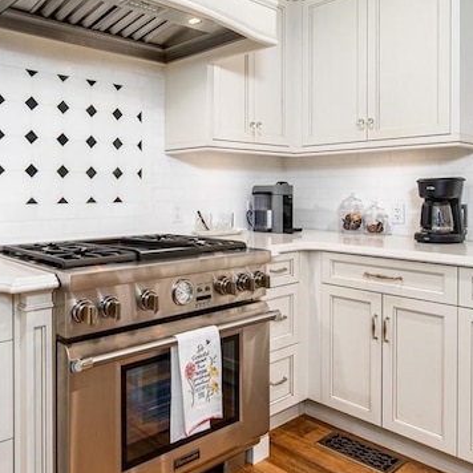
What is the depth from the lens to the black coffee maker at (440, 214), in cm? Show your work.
Opposite edges: (440, 177), (440, 243)
True size across the line of sight ≈ 33.8 cm
Size in the image = 243 − 177 = 66 px
Focal length ≈ 490 px
Depth = focal length × true size ÷ size in the image = 490 × 33.8 ÷ 66 = 250.9 cm
